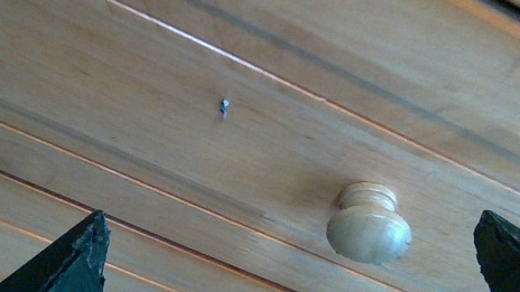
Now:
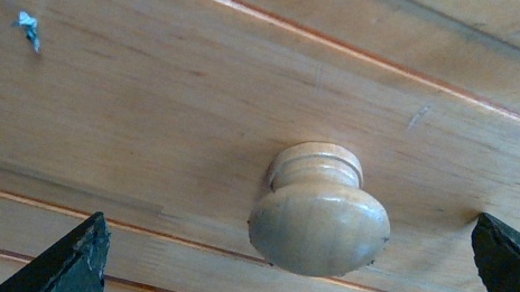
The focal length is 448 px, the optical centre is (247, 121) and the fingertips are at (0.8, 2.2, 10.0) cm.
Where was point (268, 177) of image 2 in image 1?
[338, 200]
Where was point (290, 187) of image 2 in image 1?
[355, 207]
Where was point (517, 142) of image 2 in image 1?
[494, 196]
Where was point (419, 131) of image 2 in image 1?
[434, 182]
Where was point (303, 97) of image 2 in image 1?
[367, 157]
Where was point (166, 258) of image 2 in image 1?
[256, 248]
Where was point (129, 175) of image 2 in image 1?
[251, 189]
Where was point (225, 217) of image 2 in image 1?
[304, 223]
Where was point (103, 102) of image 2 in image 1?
[249, 146]
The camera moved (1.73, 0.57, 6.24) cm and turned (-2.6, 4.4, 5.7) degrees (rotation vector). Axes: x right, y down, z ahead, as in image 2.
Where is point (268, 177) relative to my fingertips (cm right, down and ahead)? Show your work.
Match in image 1: (338, 200)
Lens distortion: small
Corrected for the turn = (338, 200) rotated by (2.6, -4.4, -5.7) degrees = (308, 171)
Shift in x = 308 - 268 = 40 px
Pixels from centre = 308 - 247 = 61 px
Depth = (focal length · move right - pixels from centre · move ahead) / shift = (448 · 1.73 - 61 · 6.24) / 40 = (775.04 - 380.64) / 40 = 394.4 / 40 = 9.9 cm
Right of the camera = (x - centre x) · depth / focal length = (268 - 247) · 9.9 / 448 = 0.5 cm
Down from the camera = (y - centre y) · depth / focal length = (177 - 121) · 9.9 / 448 = 1.2 cm
Offset = (right, down, depth) - fingertips = (0.5, 1.2, 9.9) - (0.8, 2.2, 10.0) = (-0.3, -1.0, -0.1) cm
Between the fingers? yes
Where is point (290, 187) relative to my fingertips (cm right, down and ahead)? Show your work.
Match in image 1: (355, 207)
Lens distortion: small
Corrected for the turn = (355, 207) rotated by (2.6, -4.4, -5.7) degrees = (325, 176)
Shift in x = 325 - 290 = 35 px
Pixels from centre = 325 - 247 = 78 px
Depth = (focal length · move right - pixels from centre · move ahead) / shift = (448 · 1.73 - 78 · 6.24) / 35 = (775.04 - 486.72) / 35 = 288.32 / 35 = 8.2 cm
Right of the camera = (x - centre x) · depth / focal length = (290 - 247) · 8.2 / 448 = 0.8 cm
Down from the camera = (y - centre y) · depth / focal length = (187 - 121) · 8.2 / 448 = 1.2 cm
Offset = (right, down, depth) - fingertips = (0.8, 1.2, 8.2) - (0.8, 2.2, 10.0) = (0.0, -1.0, -1.8) cm
Between the fingers? no
